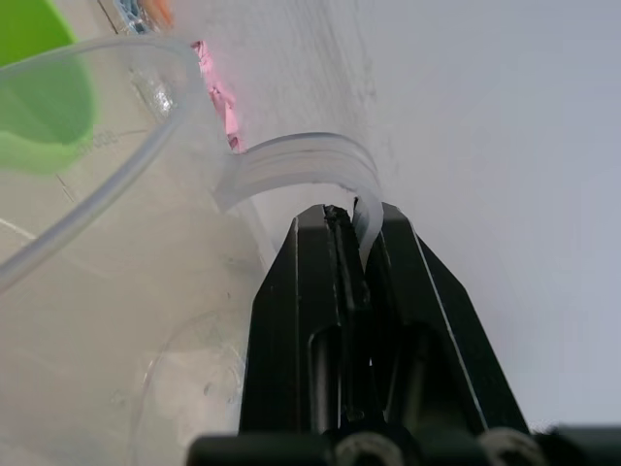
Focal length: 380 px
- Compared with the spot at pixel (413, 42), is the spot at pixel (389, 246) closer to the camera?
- yep
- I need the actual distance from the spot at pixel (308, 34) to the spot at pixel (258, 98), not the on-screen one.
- about 130mm
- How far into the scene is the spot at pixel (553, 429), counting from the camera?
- about 56mm
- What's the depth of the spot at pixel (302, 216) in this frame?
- about 76mm
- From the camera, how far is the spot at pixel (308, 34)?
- about 605mm
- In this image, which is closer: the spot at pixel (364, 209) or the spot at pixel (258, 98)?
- the spot at pixel (364, 209)
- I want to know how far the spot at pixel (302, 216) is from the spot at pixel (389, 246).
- about 19mm
